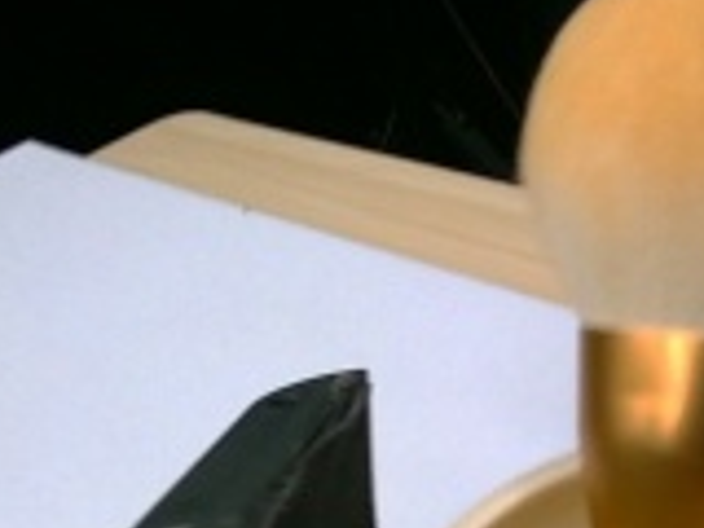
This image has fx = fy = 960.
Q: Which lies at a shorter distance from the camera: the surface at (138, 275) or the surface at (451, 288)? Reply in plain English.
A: Should be the surface at (451, 288).
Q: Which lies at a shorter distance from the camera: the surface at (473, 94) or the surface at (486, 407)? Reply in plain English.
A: Should be the surface at (486, 407).
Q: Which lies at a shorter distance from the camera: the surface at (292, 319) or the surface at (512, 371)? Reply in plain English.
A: Should be the surface at (512, 371).
